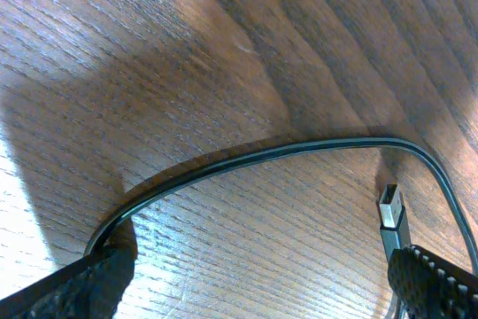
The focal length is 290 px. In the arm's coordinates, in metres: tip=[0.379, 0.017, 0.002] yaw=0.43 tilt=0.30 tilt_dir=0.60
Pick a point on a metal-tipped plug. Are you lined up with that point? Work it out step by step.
Metal-tipped plug: at (390, 206)
Where the gripper would land: (248, 236)
Gap right in the picture ≈ 0.052 m
Gap up in the picture ≈ 0.011 m
Picture right, in the arm's axes = (cos(yaw), sin(yaw)) = (cos(0.43), sin(0.43)) = (0.909, 0.417)
Picture up, in the arm's axes = (-sin(yaw), cos(yaw)) = (-0.417, 0.909)
Move = gap right * picture right + gap up * picture up = 0.052 * (0.909, 0.417) + 0.011 * (-0.417, 0.909) = (0.043, 0.032) m
Target = tip + move = (0.379, 0.017) + (0.043, 0.032) = (0.422, 0.049) m
Length of the move = sqrt(0.043^2 + 0.032^2) = 0.054 m
Lined up (within 0.02 m)? 0.054 >= 0.02, so no
